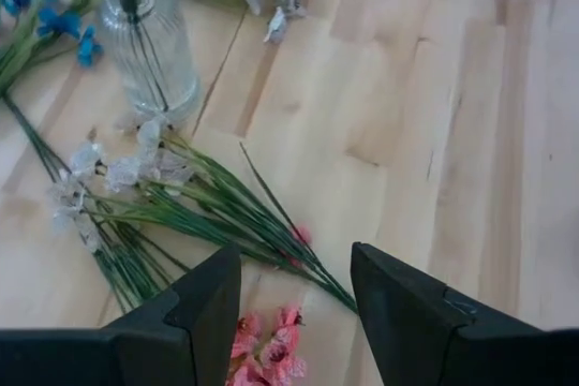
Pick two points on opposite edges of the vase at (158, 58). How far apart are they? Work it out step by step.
Physical size: about 5.2 cm
Opposite edges: (120, 68), (189, 51)
Size in pixels = sqrt((189 - 120)^2 + (68 - 51)^2) = 71 px
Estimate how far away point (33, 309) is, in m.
0.26
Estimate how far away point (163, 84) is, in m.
0.27
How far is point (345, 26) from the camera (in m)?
0.36
